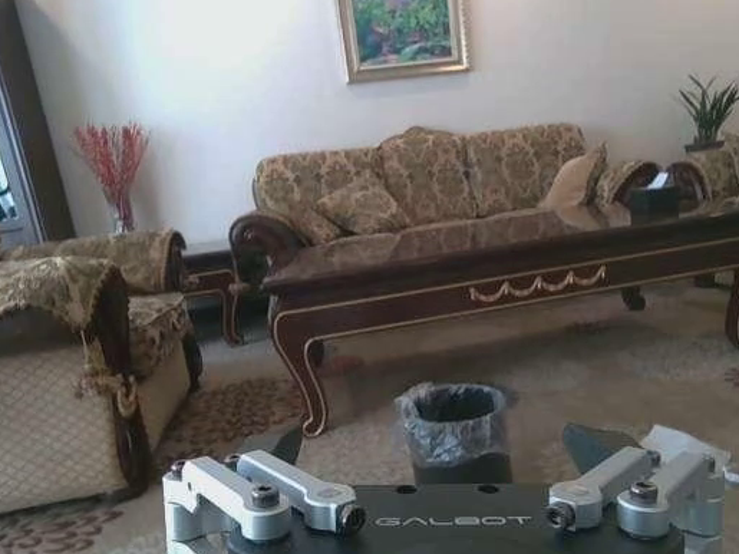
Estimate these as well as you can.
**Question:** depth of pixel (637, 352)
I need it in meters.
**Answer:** 2.0 meters

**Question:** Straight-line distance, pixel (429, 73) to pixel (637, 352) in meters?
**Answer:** 2.3 meters

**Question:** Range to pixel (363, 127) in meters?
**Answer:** 3.7 meters

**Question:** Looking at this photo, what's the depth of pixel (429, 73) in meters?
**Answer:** 3.7 meters

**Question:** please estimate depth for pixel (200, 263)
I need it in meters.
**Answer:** 2.9 meters

